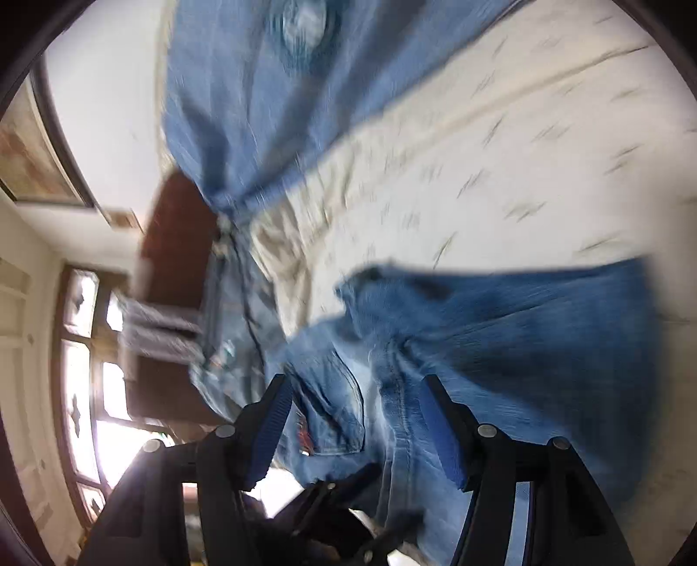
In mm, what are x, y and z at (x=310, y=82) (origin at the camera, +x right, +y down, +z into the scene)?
(-51, -276, 244)

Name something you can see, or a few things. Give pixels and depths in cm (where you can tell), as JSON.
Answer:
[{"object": "jeans", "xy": [522, 339], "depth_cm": 11.1}, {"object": "brown headboard", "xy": [174, 244], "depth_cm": 75.2}, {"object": "bright window", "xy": [82, 370]}]

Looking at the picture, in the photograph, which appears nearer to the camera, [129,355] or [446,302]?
[446,302]

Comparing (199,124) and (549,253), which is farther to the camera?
(199,124)

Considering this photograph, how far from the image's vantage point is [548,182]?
106 mm

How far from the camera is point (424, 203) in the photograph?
0.205m

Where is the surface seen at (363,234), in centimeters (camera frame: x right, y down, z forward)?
(1.4, -7.7, 29.0)

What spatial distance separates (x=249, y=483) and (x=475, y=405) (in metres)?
0.123

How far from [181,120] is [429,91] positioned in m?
0.487

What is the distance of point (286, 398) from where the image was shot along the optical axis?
109mm

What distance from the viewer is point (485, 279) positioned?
0.142 meters

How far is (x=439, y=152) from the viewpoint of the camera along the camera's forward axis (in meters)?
0.189

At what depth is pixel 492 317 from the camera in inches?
5.32

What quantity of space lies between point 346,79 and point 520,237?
26.4 cm

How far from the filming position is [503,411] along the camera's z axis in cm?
11.5

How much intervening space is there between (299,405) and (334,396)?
0.208 feet

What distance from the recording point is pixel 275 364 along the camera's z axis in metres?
0.354
